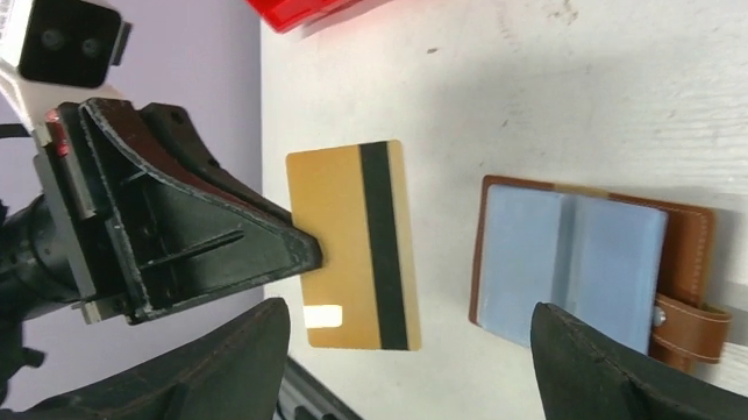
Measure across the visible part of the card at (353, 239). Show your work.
Real size ≈ 8.4 cm
Edges: (342, 147), (367, 349)
Size in the image = √((367 − 342)² + (349 − 147)²) = 204 px
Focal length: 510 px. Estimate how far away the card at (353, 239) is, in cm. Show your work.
Distance from the camera = focal length × real size / size in the image = 510 × 8.4 / 204 = 21.0 cm
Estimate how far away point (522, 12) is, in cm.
30.9
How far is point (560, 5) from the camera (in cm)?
28.7
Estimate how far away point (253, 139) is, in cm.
74.5
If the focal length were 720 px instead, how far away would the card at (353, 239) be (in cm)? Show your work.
Distance from the camera = focal length × real size / size in the image = 720 × 8.4 / 204 = 29.6 cm
